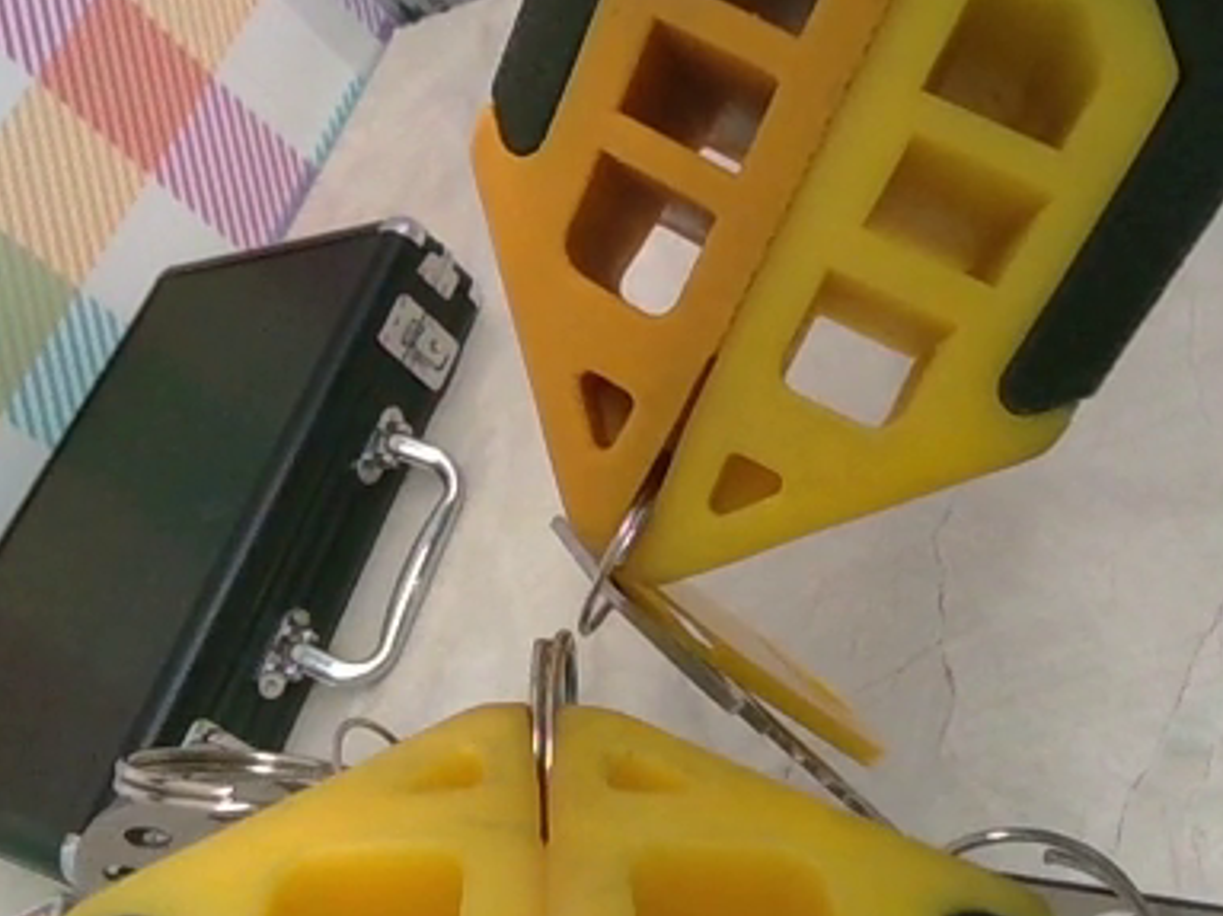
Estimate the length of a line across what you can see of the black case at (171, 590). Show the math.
Actual size ≈ 29.4 cm
Opposite edges: (10, 857), (397, 221)
Apparent size = √((397 - 10)² + (857 - 221)²) = 744 px
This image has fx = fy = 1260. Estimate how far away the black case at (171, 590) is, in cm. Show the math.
Depth = focal length × actual size / apparent size = 1260 × 29.4 / 744 = 49.8 cm
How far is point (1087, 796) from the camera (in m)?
0.309
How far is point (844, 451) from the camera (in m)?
0.095
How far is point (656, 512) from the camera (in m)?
0.102
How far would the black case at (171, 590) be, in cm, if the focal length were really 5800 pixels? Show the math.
Depth = focal length × actual size / apparent size = 5800 × 29.4 / 744 = 229.2 cm
